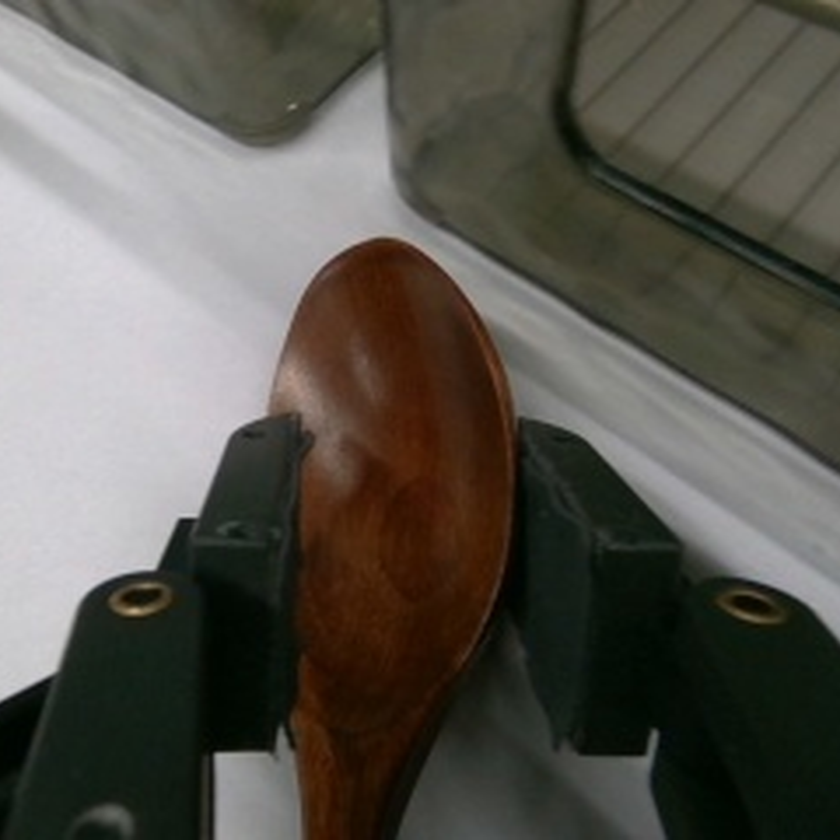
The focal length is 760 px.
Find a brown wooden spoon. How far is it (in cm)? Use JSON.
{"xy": [390, 379], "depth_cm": 9.0}
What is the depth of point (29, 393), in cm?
13.1
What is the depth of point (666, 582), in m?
0.066
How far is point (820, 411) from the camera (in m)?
0.099
